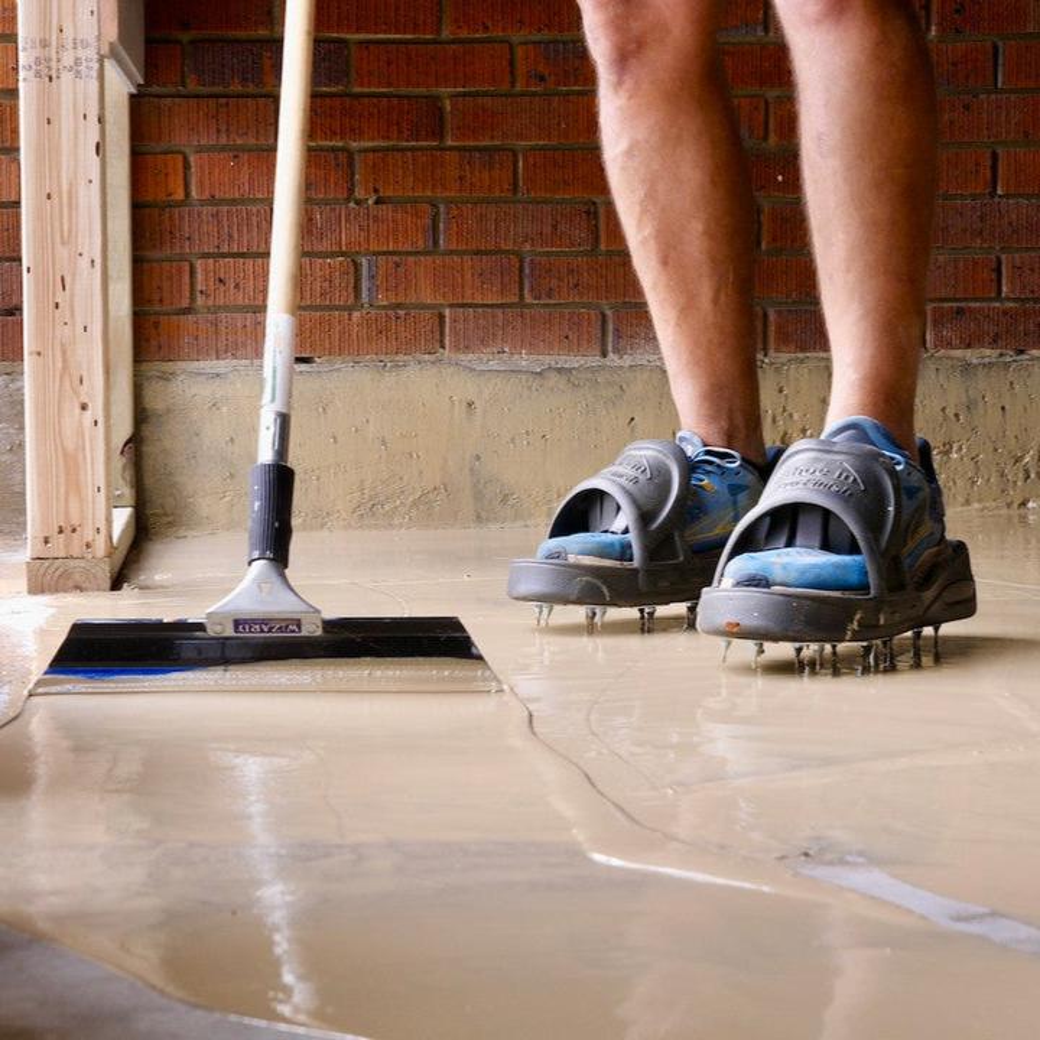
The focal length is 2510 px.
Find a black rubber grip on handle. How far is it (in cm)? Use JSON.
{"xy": [270, 512], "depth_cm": 256.2}
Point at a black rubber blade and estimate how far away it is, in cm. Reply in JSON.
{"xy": [256, 647], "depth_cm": 239.4}
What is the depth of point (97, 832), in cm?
184.9
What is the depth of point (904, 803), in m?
1.920
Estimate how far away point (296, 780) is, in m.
1.981
